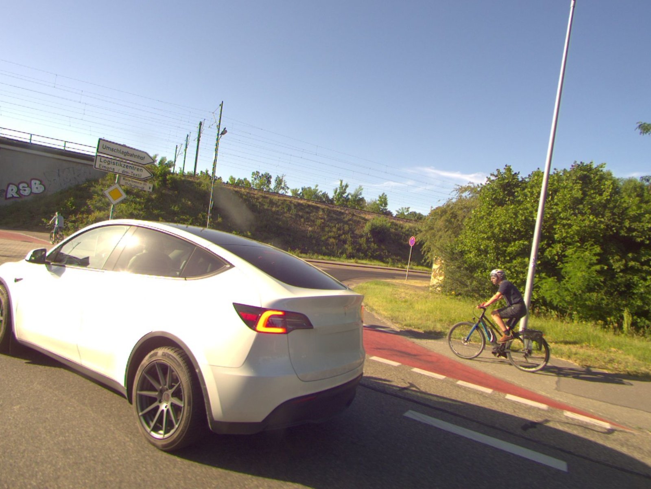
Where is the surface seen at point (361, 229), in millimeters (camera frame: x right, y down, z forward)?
(4339, -1695, 48885)

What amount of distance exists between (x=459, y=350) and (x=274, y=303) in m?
6.13

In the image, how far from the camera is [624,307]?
12278 millimetres

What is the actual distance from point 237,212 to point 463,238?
2851cm

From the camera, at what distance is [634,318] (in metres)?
12.0

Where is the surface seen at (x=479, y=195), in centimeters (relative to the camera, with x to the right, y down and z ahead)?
(633, -193, 1663)

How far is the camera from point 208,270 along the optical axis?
300 cm

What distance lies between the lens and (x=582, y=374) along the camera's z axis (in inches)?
301

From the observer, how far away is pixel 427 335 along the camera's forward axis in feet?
33.8

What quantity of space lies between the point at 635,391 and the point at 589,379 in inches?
26.4

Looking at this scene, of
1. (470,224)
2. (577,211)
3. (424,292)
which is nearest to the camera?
(577,211)

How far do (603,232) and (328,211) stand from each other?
38.4 metres

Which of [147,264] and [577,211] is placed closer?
[147,264]

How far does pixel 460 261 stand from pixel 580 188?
4.47 m

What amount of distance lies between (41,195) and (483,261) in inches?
1432

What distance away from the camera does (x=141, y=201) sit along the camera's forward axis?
34.7 meters

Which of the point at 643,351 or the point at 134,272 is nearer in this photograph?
the point at 134,272

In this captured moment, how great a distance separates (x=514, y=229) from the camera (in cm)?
1418

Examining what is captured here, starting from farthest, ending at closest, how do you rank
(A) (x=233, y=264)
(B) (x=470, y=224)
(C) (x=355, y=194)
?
(C) (x=355, y=194) > (B) (x=470, y=224) > (A) (x=233, y=264)

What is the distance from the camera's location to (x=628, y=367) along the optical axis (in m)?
8.47

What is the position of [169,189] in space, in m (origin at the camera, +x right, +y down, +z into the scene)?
(-14.83, -5.05, 38.15)

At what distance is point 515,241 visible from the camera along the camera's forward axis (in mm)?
15541

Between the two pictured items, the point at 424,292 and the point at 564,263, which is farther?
the point at 424,292
